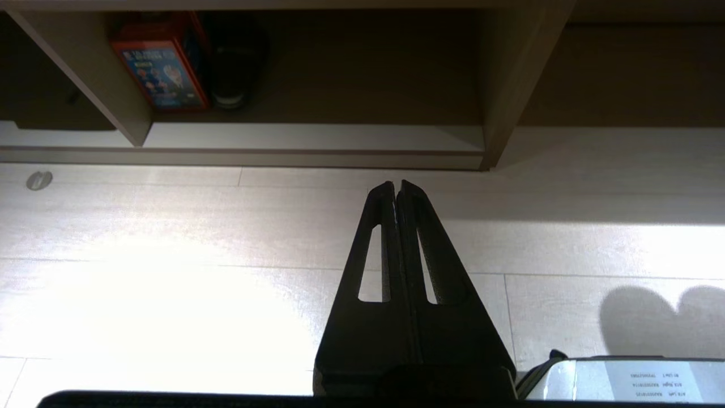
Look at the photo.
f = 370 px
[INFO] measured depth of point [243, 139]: 83.7 cm.
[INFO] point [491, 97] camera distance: 76.5 cm.
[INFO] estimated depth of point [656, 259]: 75.1 cm.
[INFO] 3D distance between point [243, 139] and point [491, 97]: 54.6 cm.
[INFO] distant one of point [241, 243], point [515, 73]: Point [241, 243].
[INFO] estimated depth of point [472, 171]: 86.4 cm.
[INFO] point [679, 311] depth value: 70.2 cm.
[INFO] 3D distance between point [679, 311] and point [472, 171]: 48.1 cm.
